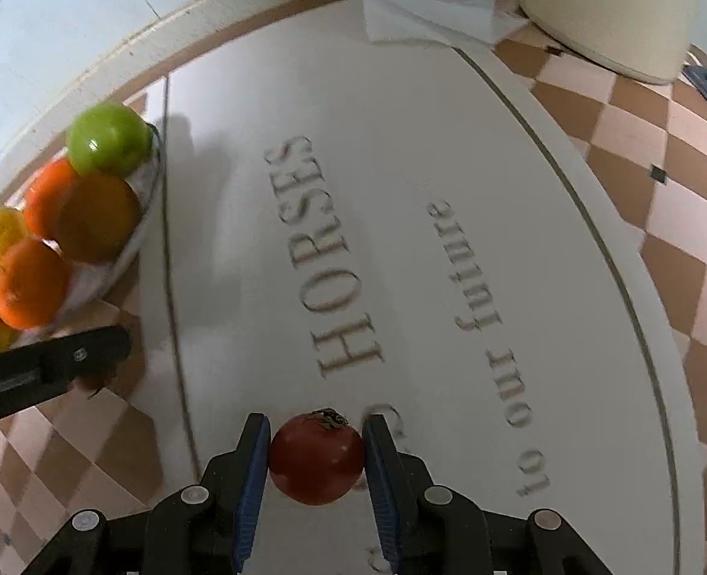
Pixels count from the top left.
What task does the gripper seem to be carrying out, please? Picking up or moving a tomato
Range to the white mat at pixel (407,211), in centimeters? 18.3
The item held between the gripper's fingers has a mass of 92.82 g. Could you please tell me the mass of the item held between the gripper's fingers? 92.82 g
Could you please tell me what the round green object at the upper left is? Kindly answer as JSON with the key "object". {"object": "apple"}
Are the camera and point (414,376) separated by more than 10 centimetres? yes
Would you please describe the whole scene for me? A dark gripper holds a red tomato over a white surface printed with large lettering, including the word "HORSES". To the left is a dish of fruit with a green apple and several orange fruits, and a brown and pale checkered pattern shows around the white surface. Part of a cream-coloured container and something white and thin are visible at the top.
Estimate depth: point (65,164). (Unit: centimeters) 19.2
